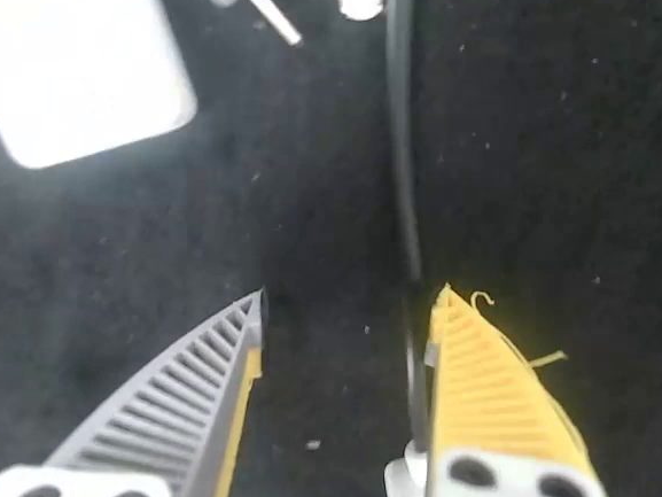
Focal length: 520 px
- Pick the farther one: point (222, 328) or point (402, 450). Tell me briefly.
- Point (402, 450), I'd say.
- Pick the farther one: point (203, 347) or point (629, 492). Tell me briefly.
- Point (629, 492), I'd say.
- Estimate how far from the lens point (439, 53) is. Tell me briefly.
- About 11.1 cm.
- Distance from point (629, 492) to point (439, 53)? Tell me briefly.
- roughly 14.8 cm
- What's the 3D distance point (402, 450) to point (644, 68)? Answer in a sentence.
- They're about 11.6 cm apart.
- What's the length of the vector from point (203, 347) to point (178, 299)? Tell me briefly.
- Around 2.7 cm, point to point.
